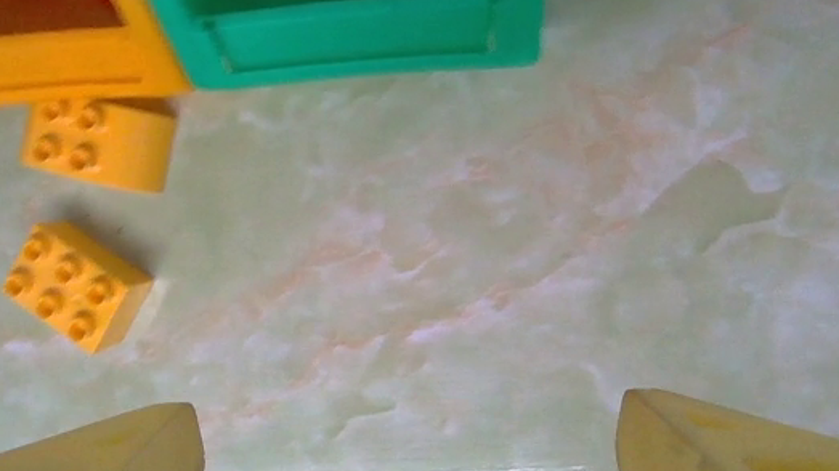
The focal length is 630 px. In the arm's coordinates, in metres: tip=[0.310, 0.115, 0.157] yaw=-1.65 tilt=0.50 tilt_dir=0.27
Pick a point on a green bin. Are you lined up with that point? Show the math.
Green bin: at (345, 37)
Spot straight below the gripper: (477, 292)
Offset right in the picture ≈ -0.038 m
Offset up in the picture ≈ 0.088 m
Picture right, in the arm's axes = (cos(yaw), sin(yaw)) = (cos(-1.65), sin(-1.65)) = (-0.079, -0.997)
Picture up, in the arm's axes = (-sin(yaw), cos(yaw)) = (0.997, -0.079)
Move = offset right · picture right + offset up · picture up = -0.038 · (-0.079, -0.997) + 0.088 · (0.997, -0.079) = (0.091, 0.031) m
Target = tip + move = (0.310, 0.115) + (0.091, 0.031) = (0.401, 0.146) m
Length of the move = √(0.091² + 0.031²) = 0.096 m
Lined up (within 0.02 m)? 0.096 ≥ 0.02, so no
